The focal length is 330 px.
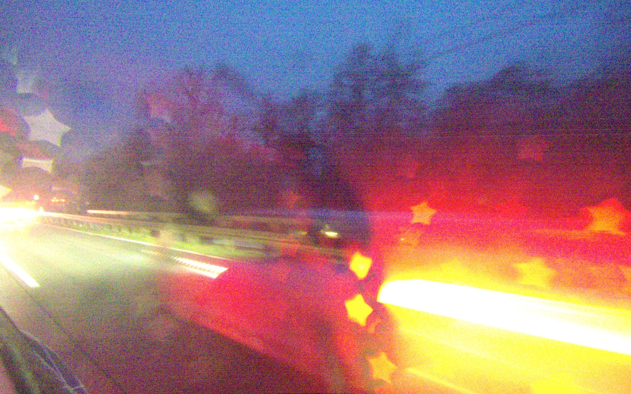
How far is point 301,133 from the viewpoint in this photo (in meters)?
53.0

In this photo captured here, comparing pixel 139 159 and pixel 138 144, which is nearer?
pixel 139 159

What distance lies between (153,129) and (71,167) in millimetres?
29608

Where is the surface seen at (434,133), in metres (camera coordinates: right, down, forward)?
(8.17, -4.01, 21.58)

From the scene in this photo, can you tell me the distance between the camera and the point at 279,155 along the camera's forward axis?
5586cm

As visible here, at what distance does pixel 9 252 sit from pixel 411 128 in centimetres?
2217

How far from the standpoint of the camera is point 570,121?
1667cm

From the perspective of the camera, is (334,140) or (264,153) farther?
(264,153)

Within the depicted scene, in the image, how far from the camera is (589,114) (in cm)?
1898

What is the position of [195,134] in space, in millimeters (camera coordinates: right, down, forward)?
(-23582, -12245, 66938)

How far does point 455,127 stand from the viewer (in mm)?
21333

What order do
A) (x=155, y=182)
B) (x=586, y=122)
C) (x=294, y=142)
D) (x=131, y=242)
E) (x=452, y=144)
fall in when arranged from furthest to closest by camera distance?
1. (x=155, y=182)
2. (x=294, y=142)
3. (x=452, y=144)
4. (x=586, y=122)
5. (x=131, y=242)

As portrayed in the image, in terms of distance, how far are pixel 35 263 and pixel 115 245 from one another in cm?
325

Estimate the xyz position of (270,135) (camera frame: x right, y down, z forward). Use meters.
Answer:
(-6.46, -9.57, 53.21)

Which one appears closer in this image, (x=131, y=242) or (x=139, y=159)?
(x=131, y=242)

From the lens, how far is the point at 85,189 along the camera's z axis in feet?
122

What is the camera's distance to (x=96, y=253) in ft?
32.6

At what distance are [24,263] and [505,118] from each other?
82.9ft

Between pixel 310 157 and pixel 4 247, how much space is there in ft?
153

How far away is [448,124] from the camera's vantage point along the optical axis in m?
21.6

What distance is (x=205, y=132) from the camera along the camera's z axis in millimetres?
62624

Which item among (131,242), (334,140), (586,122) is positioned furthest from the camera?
(334,140)

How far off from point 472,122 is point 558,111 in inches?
202
